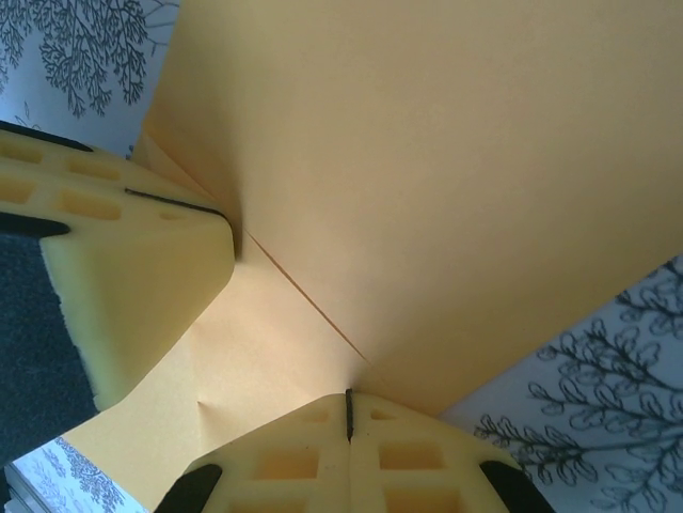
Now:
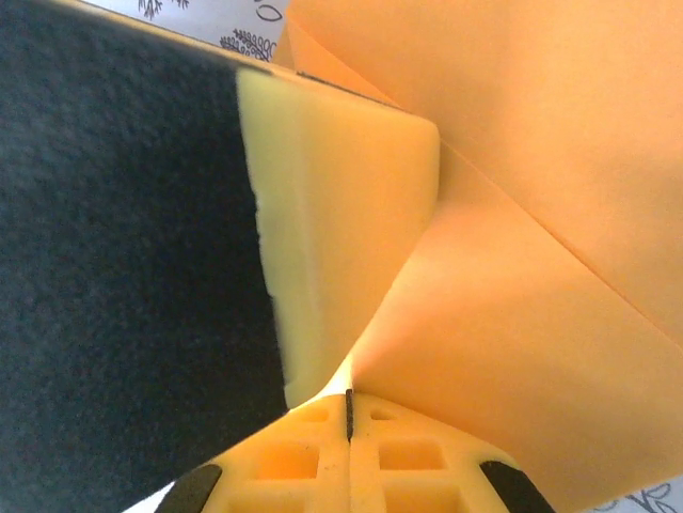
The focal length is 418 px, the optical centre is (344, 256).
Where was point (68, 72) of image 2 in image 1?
out of view
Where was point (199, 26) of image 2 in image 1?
[113, 133]
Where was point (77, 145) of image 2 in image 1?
out of view
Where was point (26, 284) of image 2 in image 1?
out of view
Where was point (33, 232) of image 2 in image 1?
out of view
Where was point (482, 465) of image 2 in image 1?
on the gripper
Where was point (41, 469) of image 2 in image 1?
out of view
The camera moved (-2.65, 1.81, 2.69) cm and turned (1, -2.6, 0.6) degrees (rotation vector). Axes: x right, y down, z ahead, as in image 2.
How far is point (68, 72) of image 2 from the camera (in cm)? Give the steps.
Same point in image 1: out of view, so can't triangulate
Depth by eye ~ 2.5 cm
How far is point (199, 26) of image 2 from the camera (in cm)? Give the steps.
Same point in image 1: (113, 133)
Lens distortion: small
Without the rotation = (113, 133) rotated by (-1, 2.6, -0.6) degrees = (137, 146)
Parallax in y = 146 - 26 = 120 px
Pixels from centre = 146 - 256 = -110 px
Depth = (focal length * move down - pixels from centre * move ahead) / parallax = (418 * 1.81 - (-110) * 2.69) / 120 = (756.58 - (-295.9)) / 120 = 1052.48 / 120 = 8.8 cm
